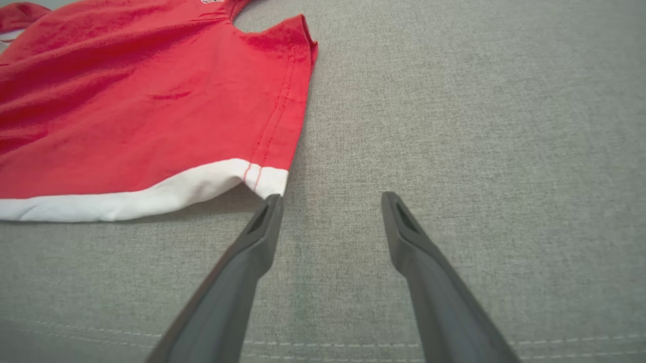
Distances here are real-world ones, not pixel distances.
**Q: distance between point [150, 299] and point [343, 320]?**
It comes to 9.9 centimeters.

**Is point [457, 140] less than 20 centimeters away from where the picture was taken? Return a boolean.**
True

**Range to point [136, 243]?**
Maybe 13.2 centimeters.

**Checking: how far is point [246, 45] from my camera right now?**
Roughly 17.9 centimeters.

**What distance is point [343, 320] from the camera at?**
Depth: 10.6 centimeters.

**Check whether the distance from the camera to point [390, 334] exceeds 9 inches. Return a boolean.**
False

